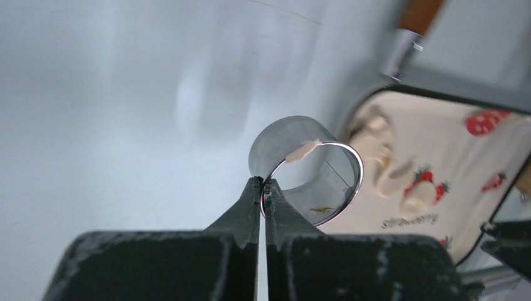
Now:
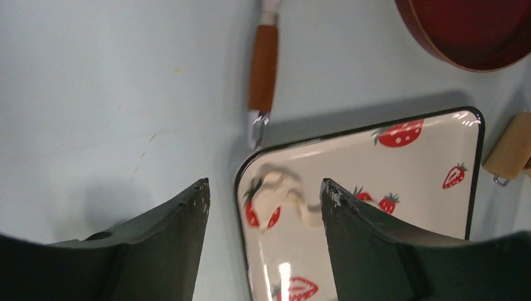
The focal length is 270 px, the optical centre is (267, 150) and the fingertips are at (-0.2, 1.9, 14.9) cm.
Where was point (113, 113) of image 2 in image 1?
out of view
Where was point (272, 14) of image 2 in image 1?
out of view
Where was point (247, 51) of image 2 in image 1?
out of view
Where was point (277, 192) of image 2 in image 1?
[377, 141]
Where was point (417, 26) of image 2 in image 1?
out of view
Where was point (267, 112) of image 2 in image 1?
[421, 37]
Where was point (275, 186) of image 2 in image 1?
[377, 134]
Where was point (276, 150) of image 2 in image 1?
[396, 93]
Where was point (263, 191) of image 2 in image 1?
[366, 135]
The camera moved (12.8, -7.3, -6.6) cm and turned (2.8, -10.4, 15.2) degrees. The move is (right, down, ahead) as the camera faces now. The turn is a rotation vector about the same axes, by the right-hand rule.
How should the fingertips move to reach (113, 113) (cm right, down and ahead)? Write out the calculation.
Match in image 1: out of view, so can't triangulate
Estimated depth ≈ 23.4 cm
Right of the camera = (x - centre x) * depth / focal length = (113 - 267) * 23.4 / 270 = -13.3 cm
Down from the camera = (y - centre y) * depth / focal length = (113 - 150) * 23.4 / 270 = -3.2 cm
From the fingertips = (right, down, depth) - fingertips = (-13.3, -3.2, 23.4) - (-0.2, 1.9, 14.9) = (-13.1, -5.1, 8.5) cm
Between the fingers? no
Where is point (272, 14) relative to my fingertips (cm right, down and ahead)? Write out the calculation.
Match in image 1: out of view, so can't triangulate
Estimated depth ≈ 24.4 cm
Right of the camera = (x - centre x) * depth / focal length = (272 - 267) * 24.4 / 270 = 0.5 cm
Down from the camera = (y - centre y) * depth / focal length = (14 - 150) * 24.4 / 270 = -12.3 cm
From the fingertips = (right, down, depth) - fingertips = (0.5, -12.3, 24.4) - (-0.2, 1.9, 14.9) = (0.7, -14.2, 9.5) cm
Between the fingers? no
